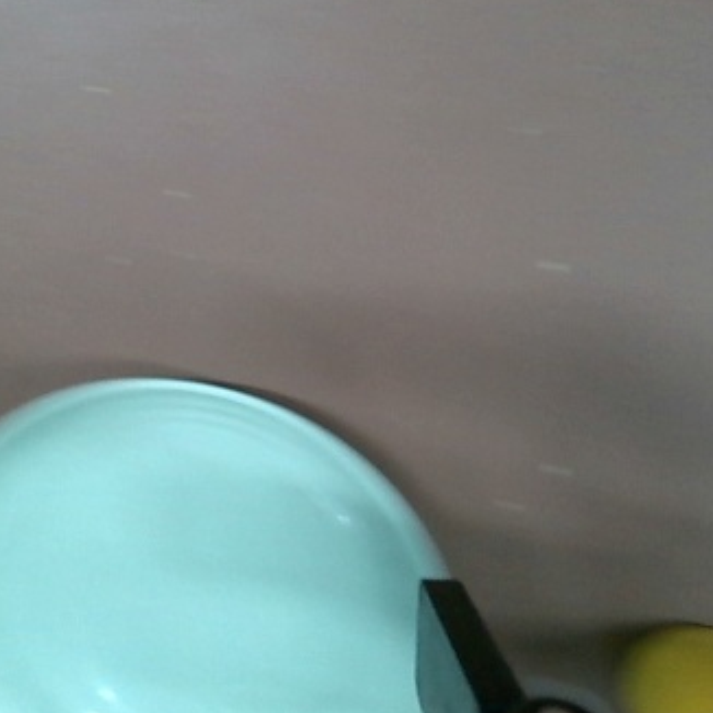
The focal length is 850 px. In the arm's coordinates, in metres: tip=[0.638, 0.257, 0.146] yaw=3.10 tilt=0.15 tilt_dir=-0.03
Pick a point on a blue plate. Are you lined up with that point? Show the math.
Blue plate: pixel (171, 574)
Spot straight below the gripper: (255, 418)
Gap right in the image ≈ -0.034 m
Gap up in the image ≈ -0.067 m
Image right, in the arm's axes = (cos(yaw), sin(yaw)) = (cos(3.10), sin(3.10)) = (-0.999, 0.042)
Image up, in the arm's axes = (-sin(yaw), cos(yaw)) = (-0.042, -0.999)
Move = gap right × image right + gap up × image up = -0.034 × (-0.999, 0.042) + (-0.067) × (-0.042, -0.999) = (0.037, 0.066) m
New position = tip + move = (0.638, 0.257) + (0.037, 0.066) = (0.675, 0.323) m
Distance to move = √(0.037² + 0.066²) = 0.076 m
Lined up (within 0.02 m)? 0.076 ≥ 0.02, so no
